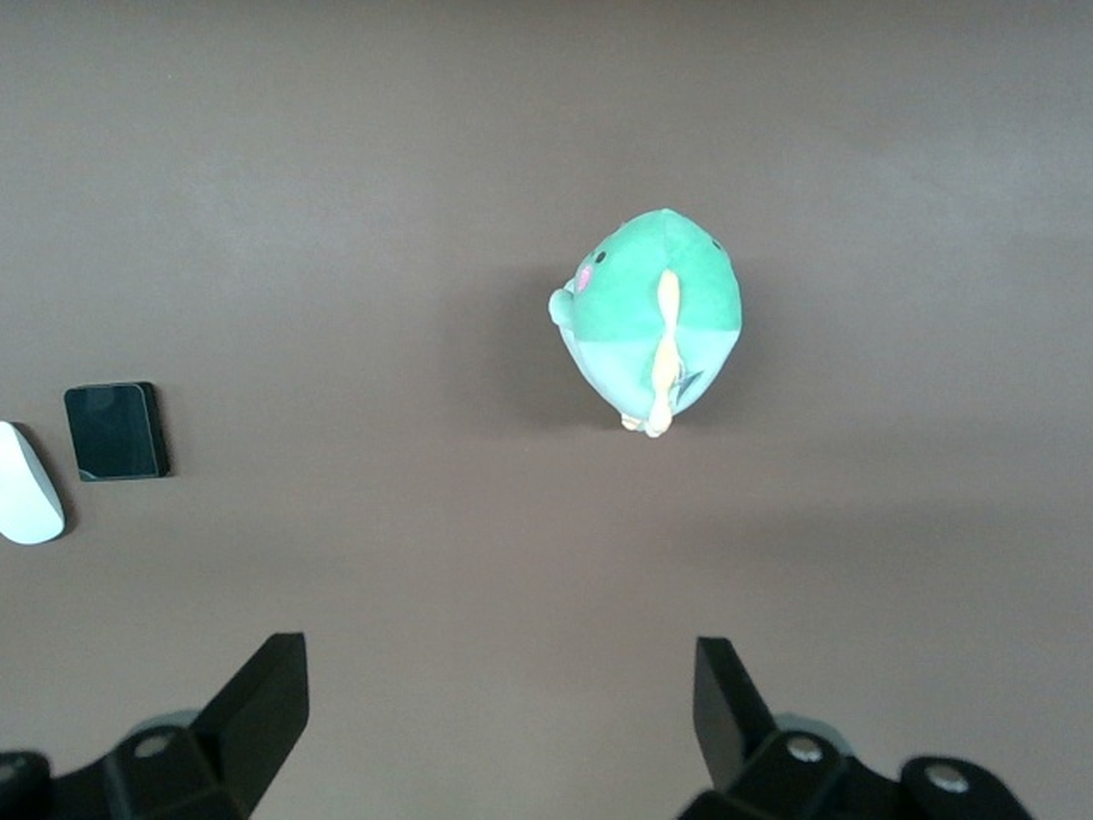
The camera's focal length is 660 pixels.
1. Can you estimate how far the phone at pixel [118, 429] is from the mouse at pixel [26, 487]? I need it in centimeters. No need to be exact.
11 cm
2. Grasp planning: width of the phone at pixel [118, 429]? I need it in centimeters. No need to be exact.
8 cm
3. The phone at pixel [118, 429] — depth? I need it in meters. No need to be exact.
0.57 m
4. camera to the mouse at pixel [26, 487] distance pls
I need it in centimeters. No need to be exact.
58 cm
